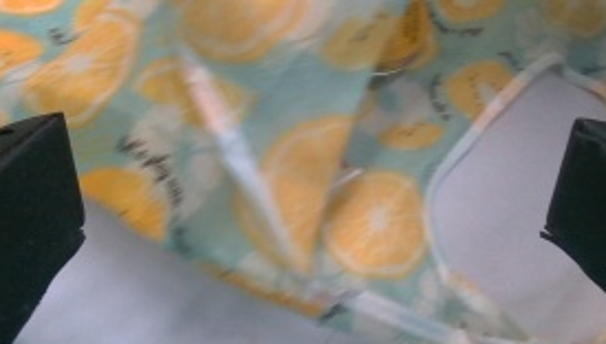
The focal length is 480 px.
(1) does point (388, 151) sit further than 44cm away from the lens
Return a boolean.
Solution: False
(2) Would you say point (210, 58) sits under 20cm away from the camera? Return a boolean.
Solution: True
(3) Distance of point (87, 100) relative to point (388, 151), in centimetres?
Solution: Around 13.5cm.
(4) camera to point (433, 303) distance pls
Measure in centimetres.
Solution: Looks like 20.3cm.
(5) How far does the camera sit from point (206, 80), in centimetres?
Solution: 14.3cm.
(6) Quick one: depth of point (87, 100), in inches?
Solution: That's 6.4in.
